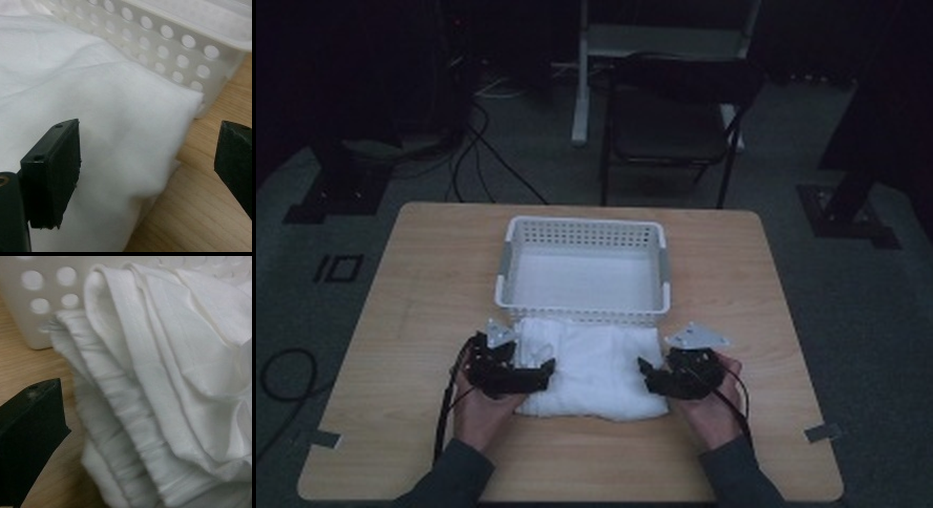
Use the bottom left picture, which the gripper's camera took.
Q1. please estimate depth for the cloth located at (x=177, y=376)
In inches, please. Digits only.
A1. 2.8

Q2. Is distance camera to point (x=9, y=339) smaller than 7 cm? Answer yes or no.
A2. No.

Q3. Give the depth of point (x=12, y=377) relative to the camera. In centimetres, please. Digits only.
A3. 14.1

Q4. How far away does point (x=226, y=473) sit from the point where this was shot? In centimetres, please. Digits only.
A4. 6.2

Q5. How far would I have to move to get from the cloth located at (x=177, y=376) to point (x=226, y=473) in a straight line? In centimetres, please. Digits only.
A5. 3.2

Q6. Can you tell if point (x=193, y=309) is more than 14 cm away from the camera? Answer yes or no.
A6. No.

